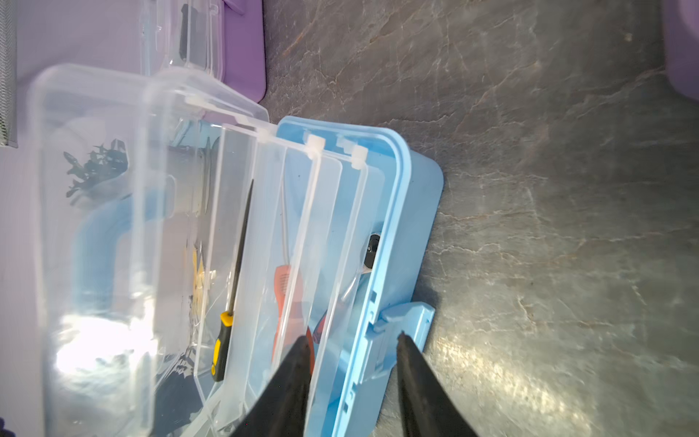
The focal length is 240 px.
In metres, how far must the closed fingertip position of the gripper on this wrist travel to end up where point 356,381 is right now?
0.08

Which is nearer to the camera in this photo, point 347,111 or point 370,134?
point 370,134

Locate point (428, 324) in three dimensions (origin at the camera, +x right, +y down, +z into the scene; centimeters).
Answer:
(6.0, 7.9, 18.8)

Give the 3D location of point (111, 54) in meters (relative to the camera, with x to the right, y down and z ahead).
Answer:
(-0.523, -0.322, 0.534)

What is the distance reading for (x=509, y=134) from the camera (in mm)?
160

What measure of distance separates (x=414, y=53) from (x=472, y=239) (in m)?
0.15

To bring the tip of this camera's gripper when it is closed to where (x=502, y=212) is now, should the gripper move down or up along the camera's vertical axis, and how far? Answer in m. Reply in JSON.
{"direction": "up", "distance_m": 0.051}

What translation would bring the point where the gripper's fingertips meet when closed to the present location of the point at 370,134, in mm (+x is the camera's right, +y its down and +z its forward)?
(11, -91, 40)

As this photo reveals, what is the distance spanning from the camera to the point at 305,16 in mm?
301

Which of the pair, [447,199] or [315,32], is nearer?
[447,199]

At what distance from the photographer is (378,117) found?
229 mm

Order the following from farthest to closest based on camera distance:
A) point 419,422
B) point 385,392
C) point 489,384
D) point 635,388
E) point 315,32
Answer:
point 315,32 → point 385,392 → point 489,384 → point 635,388 → point 419,422

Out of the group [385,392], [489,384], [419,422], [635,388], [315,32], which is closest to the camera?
[419,422]

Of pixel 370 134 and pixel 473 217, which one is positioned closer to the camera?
pixel 370 134

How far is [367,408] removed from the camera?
0.619 ft

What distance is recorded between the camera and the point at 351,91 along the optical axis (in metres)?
0.25

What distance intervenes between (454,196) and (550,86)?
8.1 centimetres

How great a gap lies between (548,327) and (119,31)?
85.5 centimetres

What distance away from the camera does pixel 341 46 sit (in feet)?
0.85

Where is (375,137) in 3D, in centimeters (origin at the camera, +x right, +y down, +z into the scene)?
(1.4, -3.9, 13.4)

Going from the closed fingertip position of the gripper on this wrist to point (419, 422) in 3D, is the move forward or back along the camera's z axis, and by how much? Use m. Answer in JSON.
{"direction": "back", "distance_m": 0.027}

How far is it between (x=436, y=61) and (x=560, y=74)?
0.08 meters

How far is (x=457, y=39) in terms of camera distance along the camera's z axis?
0.18 m

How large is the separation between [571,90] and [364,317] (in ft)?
0.56

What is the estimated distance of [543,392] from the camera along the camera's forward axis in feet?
0.49

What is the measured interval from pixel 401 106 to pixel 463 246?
120 mm

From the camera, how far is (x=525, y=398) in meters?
0.15
